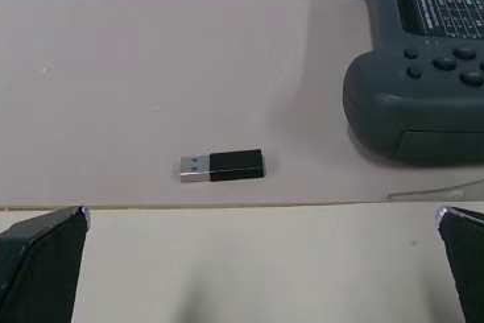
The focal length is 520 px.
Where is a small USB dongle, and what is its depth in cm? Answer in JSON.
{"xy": [223, 164], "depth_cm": 20.7}
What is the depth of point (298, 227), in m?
0.182
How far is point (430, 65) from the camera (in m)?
0.190
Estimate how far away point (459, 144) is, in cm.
18.3
